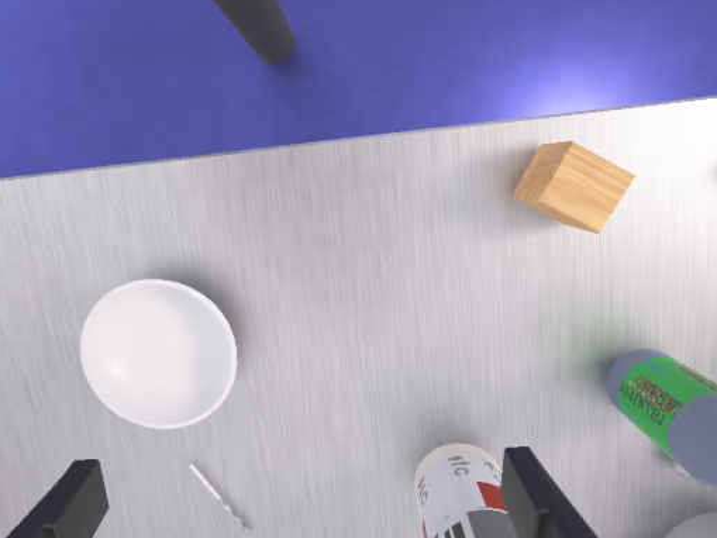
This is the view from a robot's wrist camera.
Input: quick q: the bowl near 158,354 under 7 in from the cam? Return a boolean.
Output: false
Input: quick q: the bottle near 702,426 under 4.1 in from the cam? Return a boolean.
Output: false
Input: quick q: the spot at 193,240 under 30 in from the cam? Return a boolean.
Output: true
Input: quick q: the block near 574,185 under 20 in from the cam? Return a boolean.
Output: true
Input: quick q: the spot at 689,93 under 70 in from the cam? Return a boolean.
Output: true
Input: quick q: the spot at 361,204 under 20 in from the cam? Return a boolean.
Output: true
